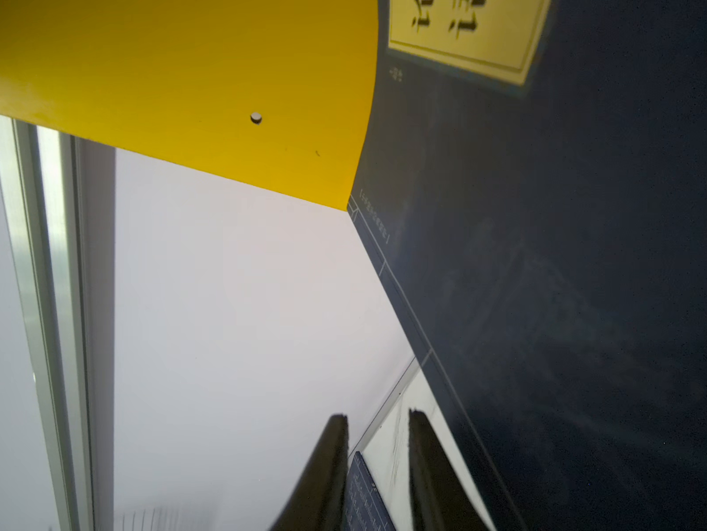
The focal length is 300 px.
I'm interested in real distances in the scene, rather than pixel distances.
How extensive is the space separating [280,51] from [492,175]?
0.137 m

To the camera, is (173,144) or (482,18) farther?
(173,144)

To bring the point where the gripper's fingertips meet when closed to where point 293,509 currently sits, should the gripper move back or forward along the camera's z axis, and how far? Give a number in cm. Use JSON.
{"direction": "back", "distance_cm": 3.4}

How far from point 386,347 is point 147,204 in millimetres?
325

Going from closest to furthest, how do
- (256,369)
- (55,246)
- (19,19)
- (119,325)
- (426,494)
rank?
(426,494) → (19,19) → (55,246) → (119,325) → (256,369)

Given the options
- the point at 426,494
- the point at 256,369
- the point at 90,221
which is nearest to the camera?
the point at 426,494

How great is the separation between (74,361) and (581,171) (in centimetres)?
37.5

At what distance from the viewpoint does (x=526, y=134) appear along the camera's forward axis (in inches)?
2.41

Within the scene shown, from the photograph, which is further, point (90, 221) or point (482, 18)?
point (90, 221)

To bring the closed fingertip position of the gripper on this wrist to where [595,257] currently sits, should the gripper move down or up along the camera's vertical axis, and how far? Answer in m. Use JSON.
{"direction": "up", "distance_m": 0.049}

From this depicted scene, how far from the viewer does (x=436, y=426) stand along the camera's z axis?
0.374 metres

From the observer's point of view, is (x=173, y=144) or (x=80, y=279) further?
(x=80, y=279)

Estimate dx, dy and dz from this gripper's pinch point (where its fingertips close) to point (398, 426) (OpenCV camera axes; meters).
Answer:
(0.062, 0.174, 0.348)

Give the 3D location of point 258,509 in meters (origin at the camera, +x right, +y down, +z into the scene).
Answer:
(-0.193, 0.469, 0.641)

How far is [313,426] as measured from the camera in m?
0.512

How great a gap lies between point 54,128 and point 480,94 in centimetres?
19.6

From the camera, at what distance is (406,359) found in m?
0.471

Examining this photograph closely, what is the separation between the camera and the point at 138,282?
0.282 metres

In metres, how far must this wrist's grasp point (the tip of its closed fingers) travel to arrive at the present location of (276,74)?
0.163

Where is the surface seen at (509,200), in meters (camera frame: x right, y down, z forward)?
(0.036, -0.014, 0.066)

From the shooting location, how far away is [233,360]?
1.213 ft

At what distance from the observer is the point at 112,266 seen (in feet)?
0.878

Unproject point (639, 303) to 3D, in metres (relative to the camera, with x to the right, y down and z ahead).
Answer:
(0.045, 0.006, 0.044)

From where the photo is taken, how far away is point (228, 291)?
0.311 meters

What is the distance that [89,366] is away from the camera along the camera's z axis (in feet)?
1.028

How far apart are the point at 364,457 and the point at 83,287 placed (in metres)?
0.456

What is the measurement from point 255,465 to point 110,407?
0.261 m
